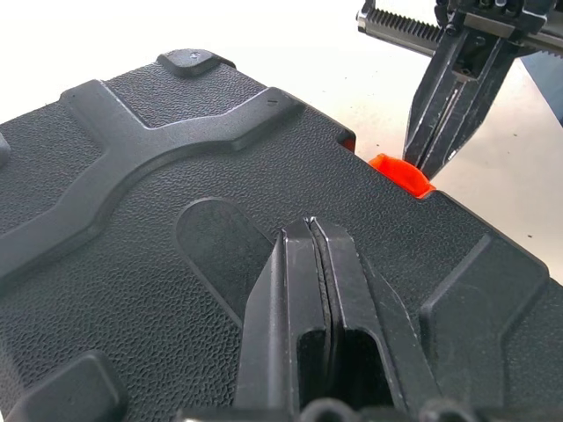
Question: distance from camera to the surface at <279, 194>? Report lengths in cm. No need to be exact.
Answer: 13

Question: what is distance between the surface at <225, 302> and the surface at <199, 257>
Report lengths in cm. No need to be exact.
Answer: 2

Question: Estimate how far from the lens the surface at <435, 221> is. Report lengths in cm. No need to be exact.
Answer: 12

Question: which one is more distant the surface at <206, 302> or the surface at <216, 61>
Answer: surface at <216, 61>

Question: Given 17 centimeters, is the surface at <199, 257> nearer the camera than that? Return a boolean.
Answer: true

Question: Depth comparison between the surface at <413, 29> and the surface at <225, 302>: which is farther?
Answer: surface at <413, 29>

